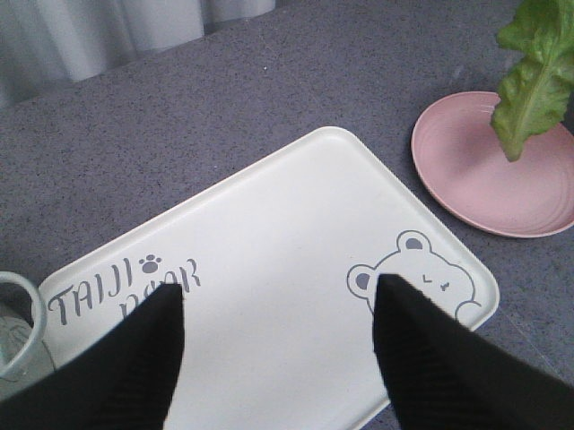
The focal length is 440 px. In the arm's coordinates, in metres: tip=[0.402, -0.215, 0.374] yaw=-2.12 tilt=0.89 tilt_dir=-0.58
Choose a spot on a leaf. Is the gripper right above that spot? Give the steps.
Leaf: at (534, 90)
Spot straight below the gripper: (254, 398)
Offset right in the picture: about 0.235 m
Offset up in the picture: about 0.237 m
Picture right, in the arm's axes = (cos(yaw), sin(yaw)) = (cos(-2.12), sin(-2.12)) = (-0.522, -0.853)
Picture up, in the arm's axes = (-sin(yaw), cos(yaw)) = (0.853, -0.522)
Move = offset right * picture right + offset up * picture up = 0.235 * (-0.522, -0.853) + 0.237 * (0.853, -0.522) = (0.079, -0.324) m
Goal = tip + move = (0.402, -0.215) + (0.079, -0.324) = (0.481, -0.539) m
Distance to move = sqrt(0.079^2 + (-0.324)^2) = 0.333 m
Lined up (within 0.02 m)? 0.333 >= 0.02, so no
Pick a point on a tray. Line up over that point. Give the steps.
Tray: at (275, 253)
Spot straight below the gripper: (254, 398)
Offset right in the picture: about 0.018 m
Offset up in the picture: about 0.132 m
Picture right, in the arm's axes = (cos(yaw), sin(yaw)) = (cos(-2.12), sin(-2.12)) = (-0.522, -0.853)
Picture up, in the arm's axes = (-sin(yaw), cos(yaw)) = (0.853, -0.522)
Move = offset right * picture right + offset up * picture up = 0.018 * (-0.522, -0.853) + 0.132 * (0.853, -0.522) = (0.103, -0.084) m
Goal = tip + move = (0.402, -0.215) + (0.103, -0.084) = (0.505, -0.299) m
Distance to move = sqrt(0.103^2 + (-0.084)^2) = 0.133 m
Lined up to begin with (within 0.02 m)? 0.133 >= 0.02, so no
